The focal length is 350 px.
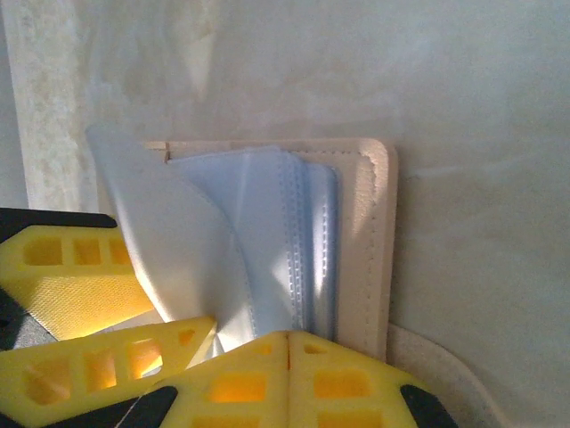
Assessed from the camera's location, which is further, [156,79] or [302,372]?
[156,79]

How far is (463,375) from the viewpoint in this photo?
0.070 meters

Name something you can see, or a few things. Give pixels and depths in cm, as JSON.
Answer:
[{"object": "leaf", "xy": [169, 222], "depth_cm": 10.6}, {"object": "tan cover", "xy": [374, 232], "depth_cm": 7.7}]

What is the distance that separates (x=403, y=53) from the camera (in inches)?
2.75

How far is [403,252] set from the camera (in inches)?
3.00

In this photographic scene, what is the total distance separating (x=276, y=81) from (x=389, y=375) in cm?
7.8

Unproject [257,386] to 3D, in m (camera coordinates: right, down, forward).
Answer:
(-0.006, 0.034, 0.071)

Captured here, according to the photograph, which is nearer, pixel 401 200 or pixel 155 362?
pixel 401 200

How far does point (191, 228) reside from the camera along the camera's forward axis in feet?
0.347

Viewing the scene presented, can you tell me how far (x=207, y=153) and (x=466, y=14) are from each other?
82 mm

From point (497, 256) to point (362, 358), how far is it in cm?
3.4

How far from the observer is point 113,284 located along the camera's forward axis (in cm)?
11.8

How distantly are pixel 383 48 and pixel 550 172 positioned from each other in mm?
40

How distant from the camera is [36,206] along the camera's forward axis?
0.443 m

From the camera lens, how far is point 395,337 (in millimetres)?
80

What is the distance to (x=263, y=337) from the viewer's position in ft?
0.280

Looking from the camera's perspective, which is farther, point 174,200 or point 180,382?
point 174,200

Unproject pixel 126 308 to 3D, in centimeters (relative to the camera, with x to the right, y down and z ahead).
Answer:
(-6.1, 3.5, 13.4)
